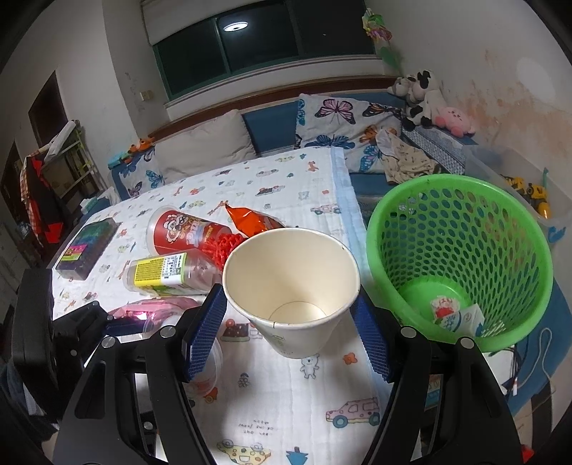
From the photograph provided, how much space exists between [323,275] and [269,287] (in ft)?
0.124

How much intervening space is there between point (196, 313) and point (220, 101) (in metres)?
2.070

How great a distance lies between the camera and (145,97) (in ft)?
4.448

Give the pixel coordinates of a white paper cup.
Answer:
(291,286)

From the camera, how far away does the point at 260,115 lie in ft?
3.788

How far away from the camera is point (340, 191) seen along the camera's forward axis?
0.377 m

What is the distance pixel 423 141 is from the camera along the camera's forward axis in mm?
911

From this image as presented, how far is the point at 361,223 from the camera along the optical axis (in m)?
0.305

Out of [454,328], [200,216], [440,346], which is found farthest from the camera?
[200,216]

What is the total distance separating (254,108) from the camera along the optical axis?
133.2 cm

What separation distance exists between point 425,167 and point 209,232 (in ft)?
3.172

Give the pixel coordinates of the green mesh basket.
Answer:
(461, 265)

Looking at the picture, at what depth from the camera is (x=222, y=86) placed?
159.0cm

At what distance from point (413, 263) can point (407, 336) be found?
36.5cm

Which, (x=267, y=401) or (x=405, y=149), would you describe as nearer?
(x=267, y=401)

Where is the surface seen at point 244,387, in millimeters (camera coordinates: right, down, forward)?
(-42, 150, 169)

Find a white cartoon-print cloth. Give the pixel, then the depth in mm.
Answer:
(286, 411), 145 mm

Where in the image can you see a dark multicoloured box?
(88, 247)

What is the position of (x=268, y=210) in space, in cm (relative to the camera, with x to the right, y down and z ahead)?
(-3.4, -3.5, 38.1)

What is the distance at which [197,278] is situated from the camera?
226mm

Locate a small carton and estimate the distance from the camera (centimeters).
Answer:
[461, 318], 24.6 centimeters

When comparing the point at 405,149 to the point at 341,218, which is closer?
the point at 341,218
